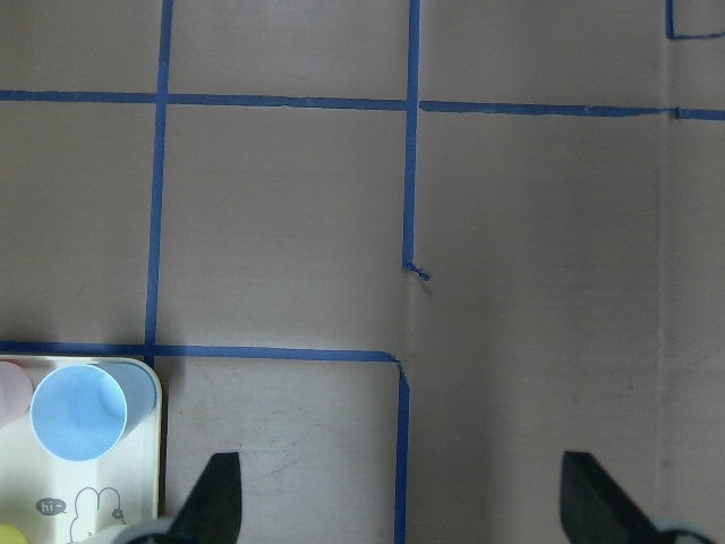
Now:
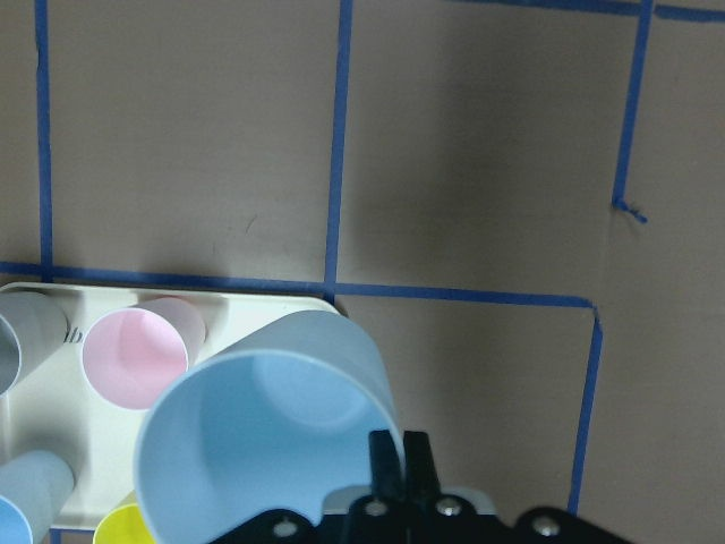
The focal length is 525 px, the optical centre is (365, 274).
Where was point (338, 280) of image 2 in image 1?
[156, 343]
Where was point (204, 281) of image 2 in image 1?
[36, 347]
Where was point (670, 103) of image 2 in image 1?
[443, 178]
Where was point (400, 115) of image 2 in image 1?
[209, 196]
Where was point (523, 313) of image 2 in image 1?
[331, 369]
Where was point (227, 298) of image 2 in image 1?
[53, 360]
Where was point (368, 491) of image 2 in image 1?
on the gripper
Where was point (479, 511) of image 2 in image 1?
on the gripper
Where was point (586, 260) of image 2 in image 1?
[384, 317]
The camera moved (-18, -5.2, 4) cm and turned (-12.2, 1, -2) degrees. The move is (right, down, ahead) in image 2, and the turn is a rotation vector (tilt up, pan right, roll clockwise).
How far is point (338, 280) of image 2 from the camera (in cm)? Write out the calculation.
Match in image 1: (156, 343)
Lens distortion: small
With the camera's turn undone = (156, 343) rotated by (12.2, -1, 2) degrees = (146, 223)
Parallax in x = 146 - 338 = -192 px
Pixels from centre = 146 - 365 = -219 px
Depth = (focal length * move right - pixels from centre * move ahead) / parallax = (525 * (-18) - (-219) * 4) / (-192) = (-9450 - (-876)) / (-192) = -8574 / (-192) = 44.7 cm
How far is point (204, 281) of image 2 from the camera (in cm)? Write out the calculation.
Match in image 1: (36, 347)
Lens distortion: small
With the camera's turn undone = (36, 347) rotated by (12.2, -1, 2) degrees = (24, 223)
Parallax in x = 24 - 204 = -180 px
Pixels from centre = 24 - 365 = -341 px
Depth = (focal length * move right - pixels from centre * move ahead) / parallax = (525 * (-18) - (-341) * 4) / (-180) = (-9450 - (-1364)) / (-180) = -8086 / (-180) = 44.9 cm
